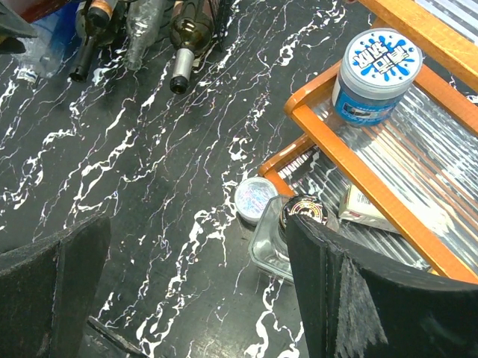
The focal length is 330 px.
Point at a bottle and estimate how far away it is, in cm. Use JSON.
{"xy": [194, 16], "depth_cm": 52.4}
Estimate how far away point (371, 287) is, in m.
0.073
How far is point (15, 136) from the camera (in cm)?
59.7
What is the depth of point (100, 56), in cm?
62.5
